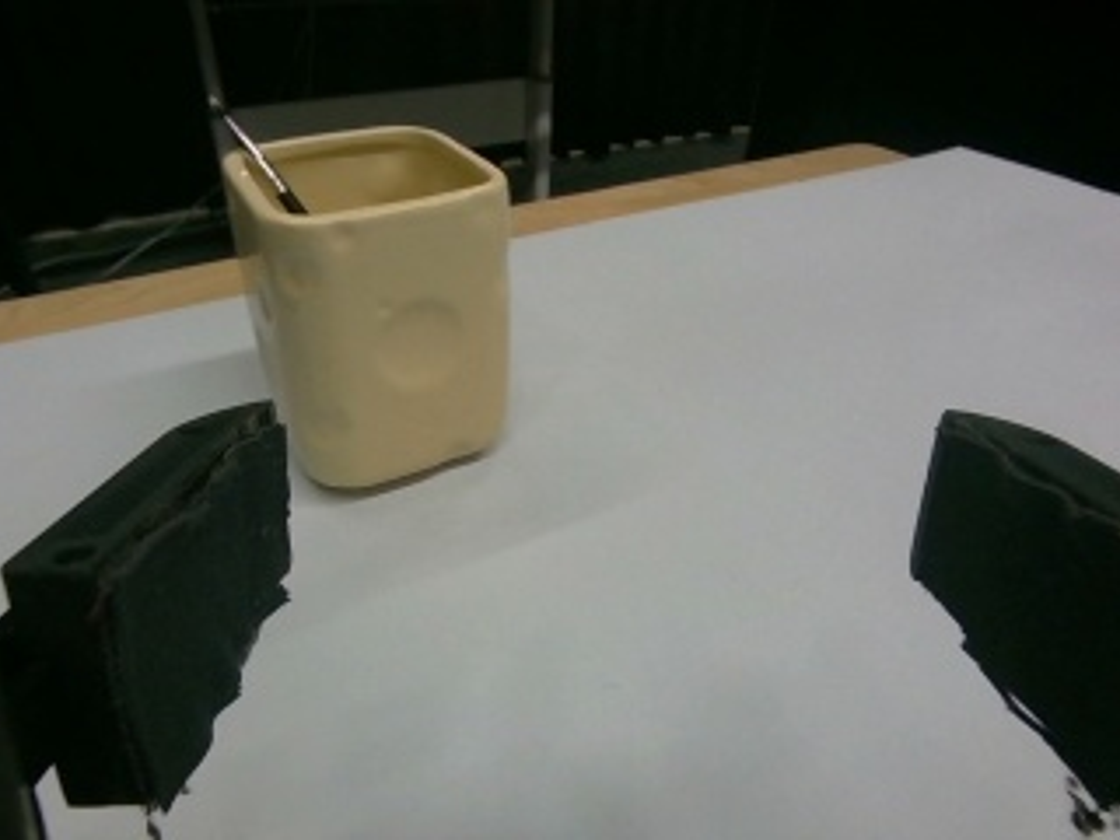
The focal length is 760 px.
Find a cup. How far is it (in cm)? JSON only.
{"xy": [376, 271], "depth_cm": 23.4}
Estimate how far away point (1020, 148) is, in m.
1.133
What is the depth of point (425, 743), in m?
0.209
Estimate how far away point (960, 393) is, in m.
0.355
